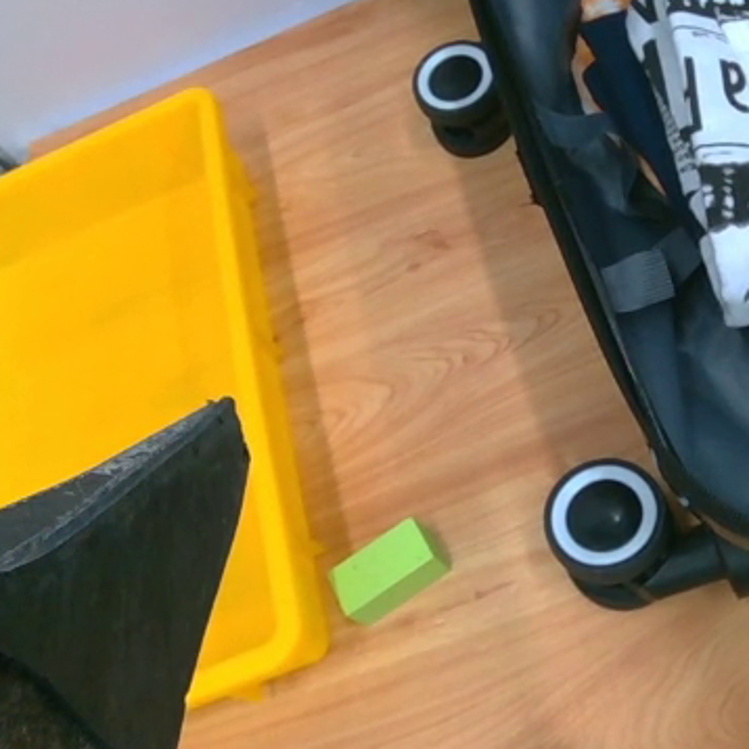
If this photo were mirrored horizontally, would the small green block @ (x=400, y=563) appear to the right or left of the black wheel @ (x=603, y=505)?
right
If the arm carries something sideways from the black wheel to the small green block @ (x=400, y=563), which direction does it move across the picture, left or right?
left
